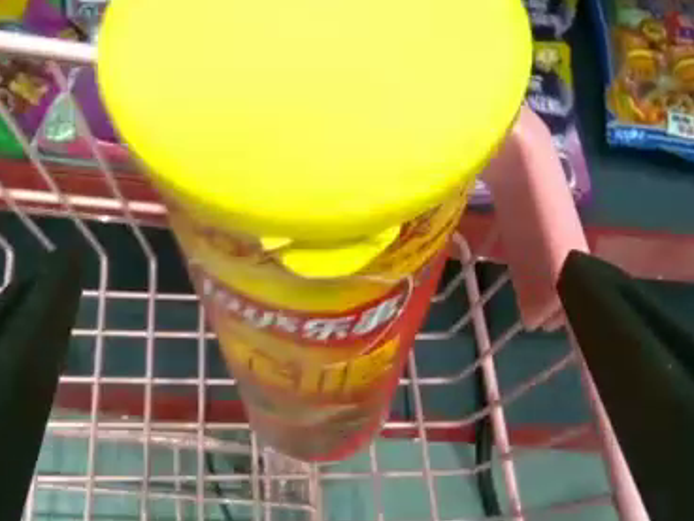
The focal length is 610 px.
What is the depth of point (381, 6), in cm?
10.0
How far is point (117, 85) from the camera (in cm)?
9.9
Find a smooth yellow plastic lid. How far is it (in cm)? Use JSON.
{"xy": [313, 68], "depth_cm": 9.8}
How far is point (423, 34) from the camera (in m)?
0.098
